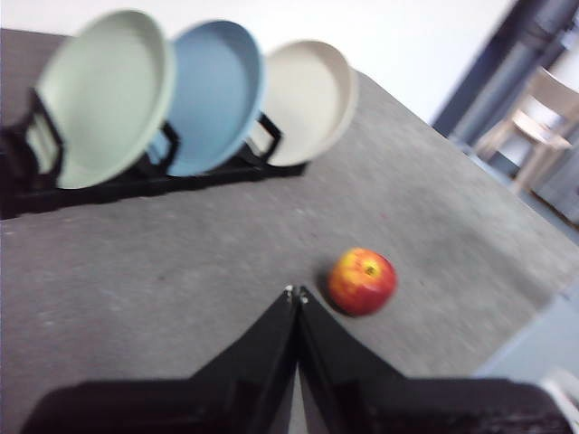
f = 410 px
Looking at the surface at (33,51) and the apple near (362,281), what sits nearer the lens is the apple near (362,281).
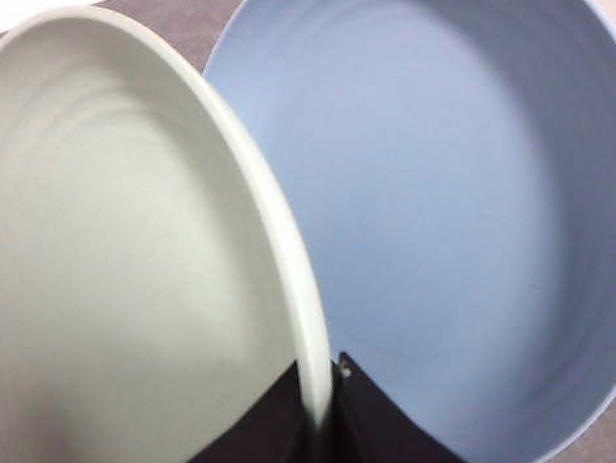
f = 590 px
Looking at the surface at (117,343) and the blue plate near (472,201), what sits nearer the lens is the surface at (117,343).
